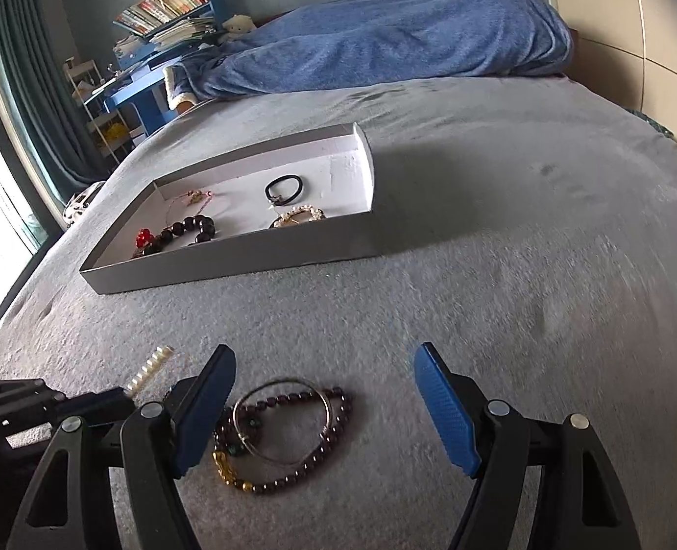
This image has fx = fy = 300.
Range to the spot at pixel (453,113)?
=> approximately 0.409m
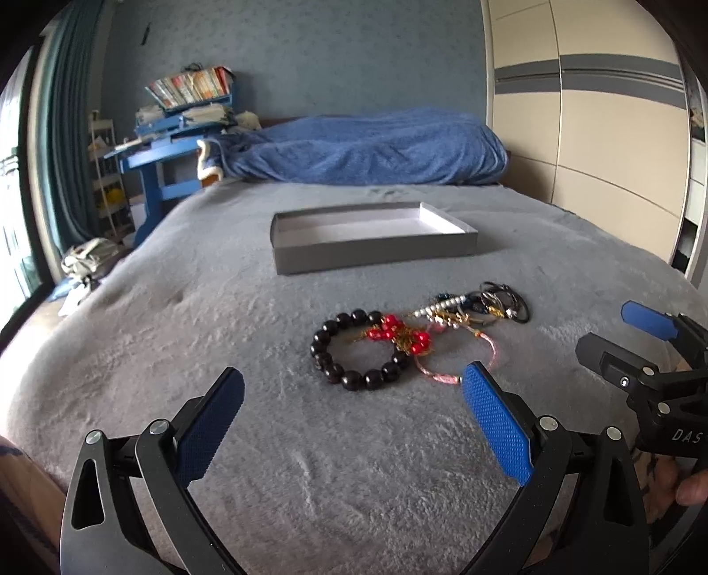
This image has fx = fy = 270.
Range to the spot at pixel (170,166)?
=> approximately 1.551m
